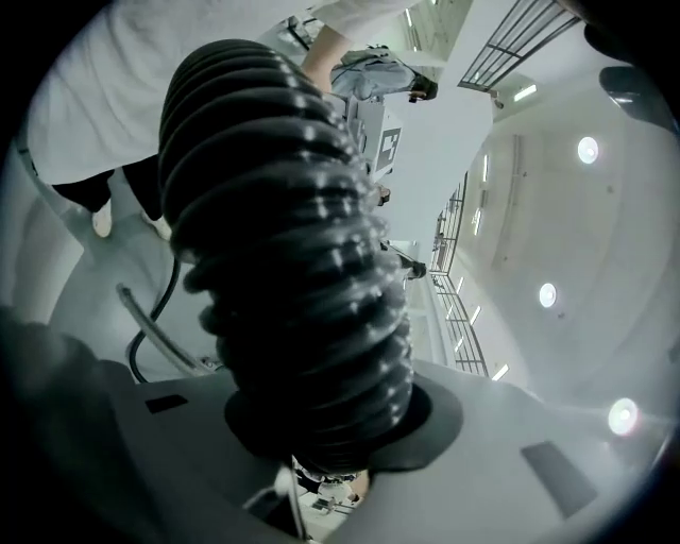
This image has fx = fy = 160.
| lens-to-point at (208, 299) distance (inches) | 38.9 |
